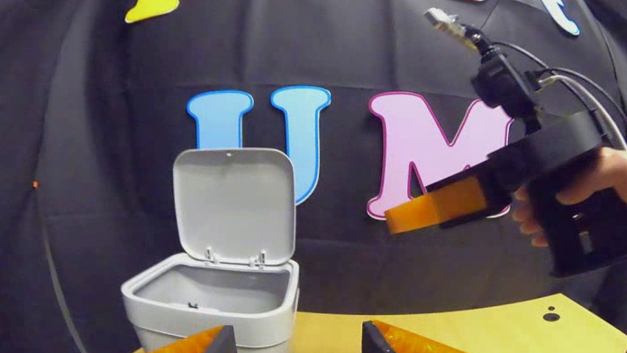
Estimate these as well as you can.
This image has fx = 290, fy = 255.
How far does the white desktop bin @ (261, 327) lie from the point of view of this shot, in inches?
9.8 in.

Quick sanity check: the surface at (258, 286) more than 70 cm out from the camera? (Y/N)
N.

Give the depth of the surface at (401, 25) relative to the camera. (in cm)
58.9 cm.

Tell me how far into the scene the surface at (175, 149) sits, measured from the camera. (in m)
0.661 m.

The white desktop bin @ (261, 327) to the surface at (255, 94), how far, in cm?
55.0 cm.

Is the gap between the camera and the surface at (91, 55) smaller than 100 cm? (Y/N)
Y.

